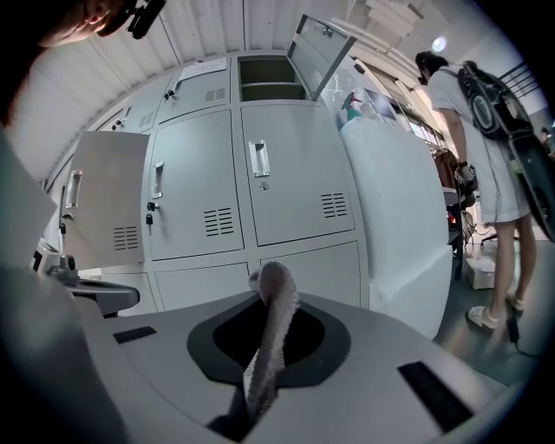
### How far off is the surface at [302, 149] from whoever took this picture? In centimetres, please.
32.3 cm from the camera.

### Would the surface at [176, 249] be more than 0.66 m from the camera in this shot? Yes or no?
No

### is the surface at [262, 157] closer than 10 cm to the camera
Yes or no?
No

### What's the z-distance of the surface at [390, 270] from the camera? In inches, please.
Depth: 10.8 in.

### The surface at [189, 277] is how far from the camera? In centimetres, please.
I'd estimate 27.0 cm.

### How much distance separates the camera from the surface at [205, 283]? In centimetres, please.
27.4 cm from the camera.

